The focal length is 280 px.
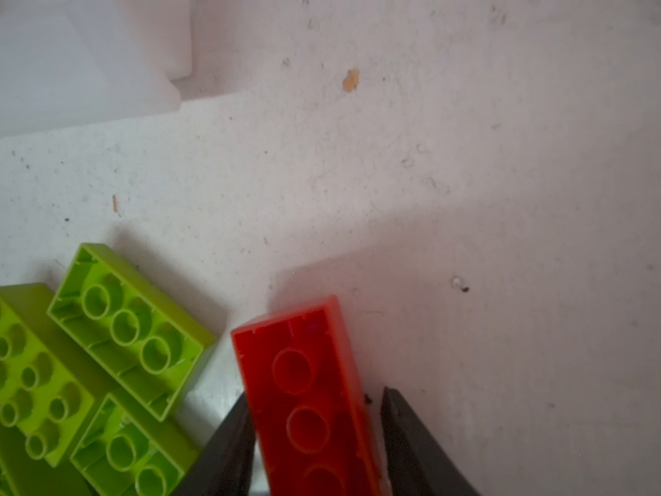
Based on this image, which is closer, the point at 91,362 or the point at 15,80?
the point at 15,80

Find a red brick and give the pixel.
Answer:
(292, 343)

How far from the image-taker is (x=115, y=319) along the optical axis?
0.342 feet

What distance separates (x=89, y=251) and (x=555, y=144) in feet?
0.555

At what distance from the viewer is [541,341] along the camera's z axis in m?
0.092

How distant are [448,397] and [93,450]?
138 mm

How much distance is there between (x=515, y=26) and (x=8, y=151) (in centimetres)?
21.9

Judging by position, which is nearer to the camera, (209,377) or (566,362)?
(566,362)

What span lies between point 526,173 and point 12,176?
8.60 inches

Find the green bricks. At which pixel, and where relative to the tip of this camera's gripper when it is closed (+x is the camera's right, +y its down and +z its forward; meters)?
(124, 327), offset (-0.077, -0.020, 0.014)

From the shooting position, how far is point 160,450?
99 mm

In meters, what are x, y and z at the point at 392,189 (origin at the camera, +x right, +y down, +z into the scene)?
(0.022, -0.019, 0.099)

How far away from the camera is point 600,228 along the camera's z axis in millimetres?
90

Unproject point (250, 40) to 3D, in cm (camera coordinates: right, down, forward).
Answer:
(-3.2, -7.6, 10.7)

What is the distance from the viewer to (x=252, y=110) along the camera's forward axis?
10.7 centimetres

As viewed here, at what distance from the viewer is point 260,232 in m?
0.107

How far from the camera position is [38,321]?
0.109 metres

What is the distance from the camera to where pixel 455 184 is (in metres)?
0.096

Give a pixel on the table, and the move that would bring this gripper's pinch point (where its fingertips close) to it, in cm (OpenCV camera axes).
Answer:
(493, 172), offset (6.0, -7.3, 0.0)
